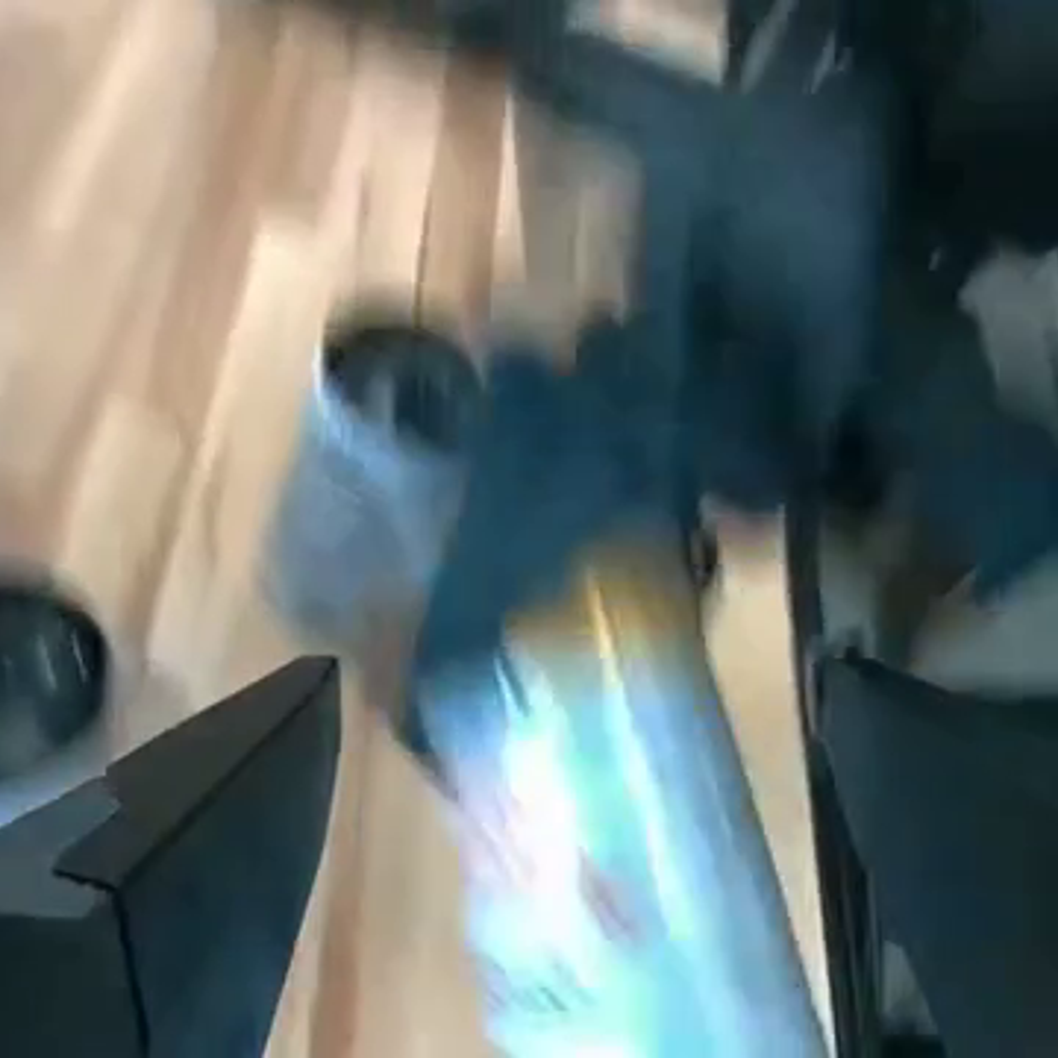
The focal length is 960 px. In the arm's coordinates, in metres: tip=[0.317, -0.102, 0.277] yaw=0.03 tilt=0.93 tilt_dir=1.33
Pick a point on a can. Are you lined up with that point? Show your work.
Can: at (595, 794)
Spot straight below the gripper: (275, 977)
Offset right in the picture ≈ 0.020 m
Offset up in the picture ≈ 0.004 m
Picture right, in the arm's axes = (cos(yaw), sin(yaw)) = (cos(0.03), sin(0.03)) = (1.000, 0.030)
Picture up, in the arm's axes = (-sin(yaw), cos(yaw)) = (-0.030, 1.000)
Move = offset right * picture right + offset up * picture up = 0.020 * (1.000, 0.030) + 0.004 * (-0.030, 1.000) = (0.020, 0.005) m
Goal = tip + move = (0.317, -0.102) + (0.020, 0.005) = (0.337, -0.097) m
Length of the move = sqrt(0.020^2 + 0.005^2) = 0.021 m
Lined up (within 0.02 m)? 0.021 >= 0.02, so no
